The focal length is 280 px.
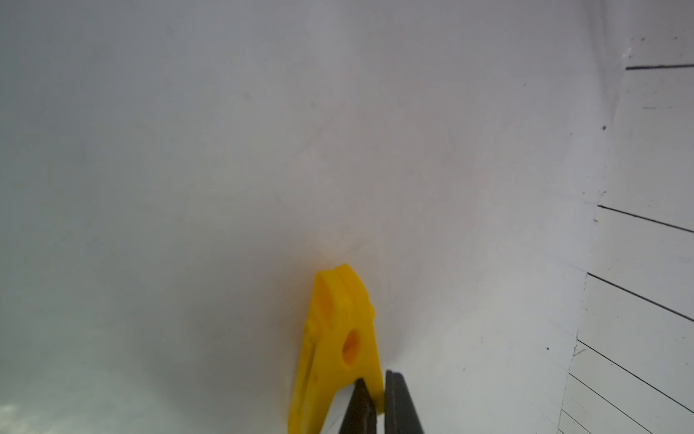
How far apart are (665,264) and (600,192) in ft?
0.205

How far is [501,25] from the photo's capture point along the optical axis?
87 millimetres

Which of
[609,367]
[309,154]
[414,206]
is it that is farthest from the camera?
[609,367]

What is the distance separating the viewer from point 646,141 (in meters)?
0.153

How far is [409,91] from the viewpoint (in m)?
0.075

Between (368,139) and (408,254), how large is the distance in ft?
0.135

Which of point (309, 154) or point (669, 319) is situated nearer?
point (309, 154)

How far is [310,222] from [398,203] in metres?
0.029

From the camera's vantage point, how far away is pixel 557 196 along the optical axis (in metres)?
0.146

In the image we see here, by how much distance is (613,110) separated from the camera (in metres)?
0.154

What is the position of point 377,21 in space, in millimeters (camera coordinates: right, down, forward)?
(8, -43, 67)

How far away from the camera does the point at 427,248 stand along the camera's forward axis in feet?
0.326

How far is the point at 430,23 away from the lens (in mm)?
74

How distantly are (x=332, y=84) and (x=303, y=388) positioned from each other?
0.251 feet

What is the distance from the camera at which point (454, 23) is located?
0.078m

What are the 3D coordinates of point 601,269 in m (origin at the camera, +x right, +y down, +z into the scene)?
(0.210, 0.041, 0.212)

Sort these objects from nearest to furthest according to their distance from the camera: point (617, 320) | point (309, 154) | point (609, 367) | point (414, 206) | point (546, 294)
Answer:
point (309, 154)
point (414, 206)
point (546, 294)
point (617, 320)
point (609, 367)

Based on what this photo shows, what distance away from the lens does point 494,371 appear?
168 millimetres

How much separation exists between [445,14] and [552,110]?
0.076 meters

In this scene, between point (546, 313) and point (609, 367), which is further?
point (609, 367)

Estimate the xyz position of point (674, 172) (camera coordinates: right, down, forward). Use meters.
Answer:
(0.191, -0.025, 0.148)

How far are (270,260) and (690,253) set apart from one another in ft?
0.830

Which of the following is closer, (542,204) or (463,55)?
(463,55)
